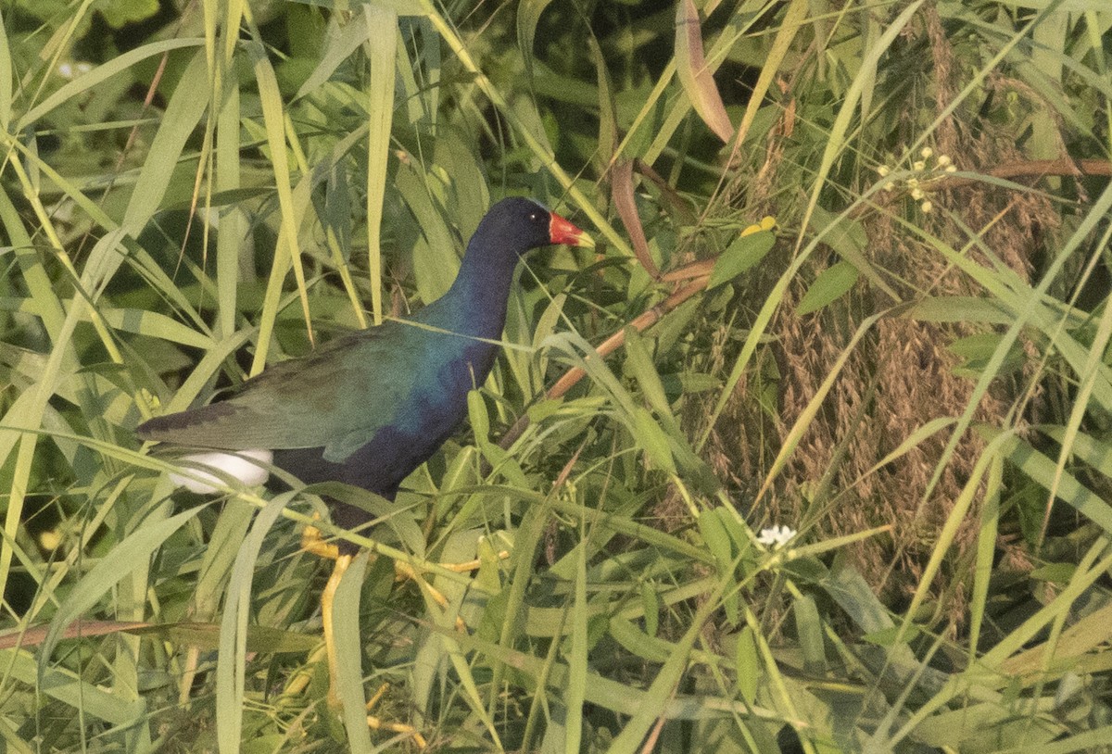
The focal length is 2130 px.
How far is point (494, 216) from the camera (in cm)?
153.7
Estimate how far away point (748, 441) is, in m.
1.337
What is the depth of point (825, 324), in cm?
133.5
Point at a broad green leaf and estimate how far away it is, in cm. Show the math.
Pixel: (740, 256)
Opposite edges: (706, 283), (772, 232)
Size in the image = sqrt((772 - 706)**2 + (283 - 232)**2) = 83 px
True size ~ 5.0 cm
Depth = focal length * true size / size in the image = 2130 * 5.0 / 83 = 128.3 cm
